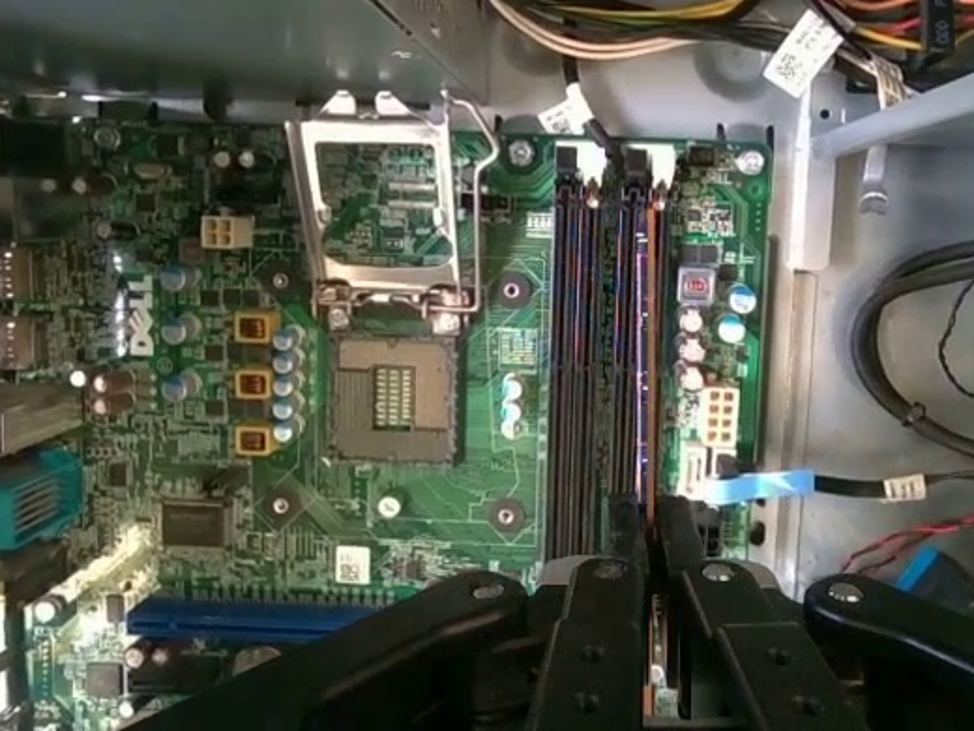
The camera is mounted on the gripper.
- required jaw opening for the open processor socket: 40 mm.
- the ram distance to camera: 228 mm.
